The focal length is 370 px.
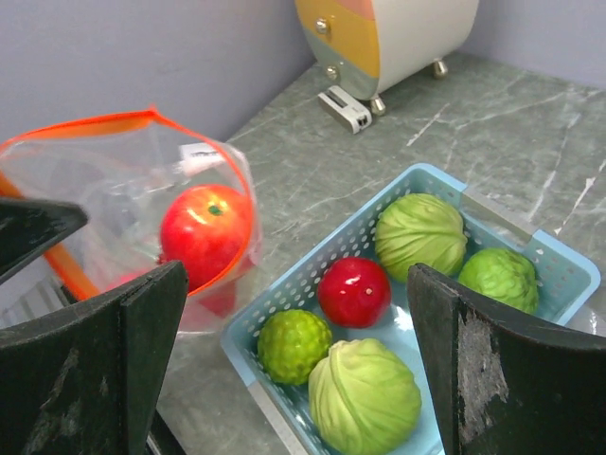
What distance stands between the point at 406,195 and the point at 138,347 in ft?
1.106

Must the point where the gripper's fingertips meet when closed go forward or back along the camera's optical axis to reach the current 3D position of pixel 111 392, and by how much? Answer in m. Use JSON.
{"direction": "back", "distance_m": 0.057}

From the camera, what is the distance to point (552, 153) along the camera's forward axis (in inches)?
19.04

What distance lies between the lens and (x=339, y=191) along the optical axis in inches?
21.08

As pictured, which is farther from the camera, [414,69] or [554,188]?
[414,69]

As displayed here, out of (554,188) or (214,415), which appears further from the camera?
(554,188)

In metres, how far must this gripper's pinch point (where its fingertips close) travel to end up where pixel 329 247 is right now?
0.256

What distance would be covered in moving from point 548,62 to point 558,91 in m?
0.049

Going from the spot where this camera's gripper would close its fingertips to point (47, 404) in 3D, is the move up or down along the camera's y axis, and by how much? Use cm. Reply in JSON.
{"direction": "down", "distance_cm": 1.7}

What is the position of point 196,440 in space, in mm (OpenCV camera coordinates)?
(-123, 233, 400)

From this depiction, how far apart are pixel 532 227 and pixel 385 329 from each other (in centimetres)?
18.1

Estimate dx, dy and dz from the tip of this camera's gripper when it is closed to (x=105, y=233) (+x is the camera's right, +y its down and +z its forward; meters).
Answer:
(-0.133, -0.011, 0.097)

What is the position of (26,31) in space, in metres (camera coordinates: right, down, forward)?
(-0.325, -0.222, 0.424)

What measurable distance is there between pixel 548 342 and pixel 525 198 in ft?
1.485

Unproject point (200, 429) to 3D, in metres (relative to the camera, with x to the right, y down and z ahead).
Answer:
(-0.121, 0.225, 0.405)

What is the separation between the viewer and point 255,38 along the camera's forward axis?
2.088 ft

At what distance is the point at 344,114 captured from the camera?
58.0 cm

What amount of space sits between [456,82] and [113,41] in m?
0.509

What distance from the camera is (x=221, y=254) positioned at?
26.4cm

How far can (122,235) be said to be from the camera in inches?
10.09

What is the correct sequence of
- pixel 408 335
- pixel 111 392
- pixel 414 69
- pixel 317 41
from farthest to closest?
1. pixel 317 41
2. pixel 414 69
3. pixel 408 335
4. pixel 111 392

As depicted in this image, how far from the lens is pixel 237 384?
42.1 cm

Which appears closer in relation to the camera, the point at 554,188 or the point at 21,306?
the point at 554,188

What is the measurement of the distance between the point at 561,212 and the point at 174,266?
459 mm

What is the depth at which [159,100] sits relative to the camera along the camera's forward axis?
22.41 inches

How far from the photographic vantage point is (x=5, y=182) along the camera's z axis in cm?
19.7

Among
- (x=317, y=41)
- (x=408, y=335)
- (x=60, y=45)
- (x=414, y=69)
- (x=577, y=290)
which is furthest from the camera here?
(x=317, y=41)
